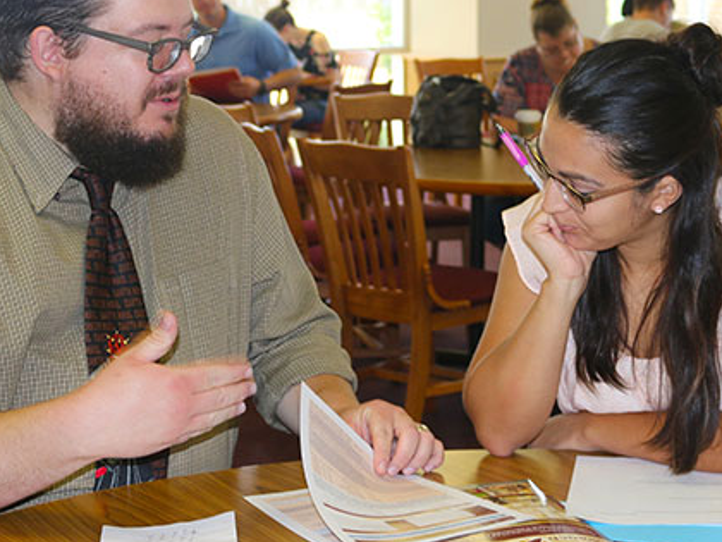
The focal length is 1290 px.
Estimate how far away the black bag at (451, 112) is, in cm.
469.9
